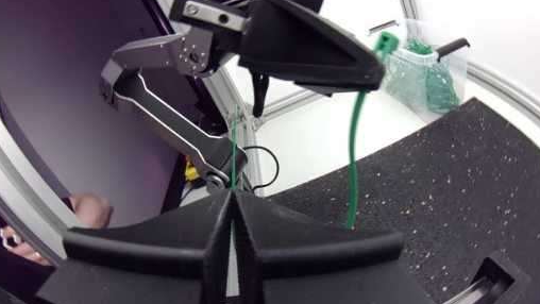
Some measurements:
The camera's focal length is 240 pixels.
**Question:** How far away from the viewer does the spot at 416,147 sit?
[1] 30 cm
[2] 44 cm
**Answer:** 2

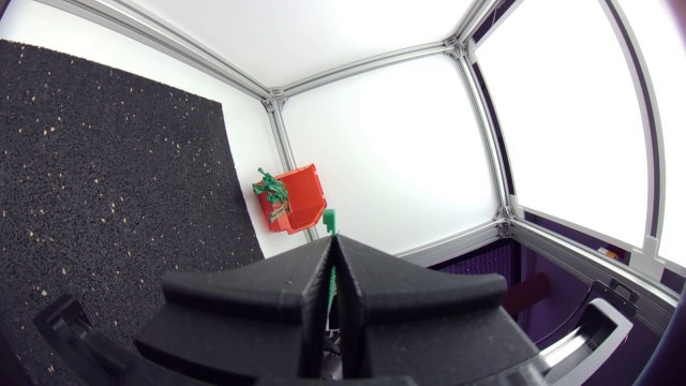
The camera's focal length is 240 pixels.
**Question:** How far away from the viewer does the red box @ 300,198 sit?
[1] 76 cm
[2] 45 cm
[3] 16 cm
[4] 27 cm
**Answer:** 1

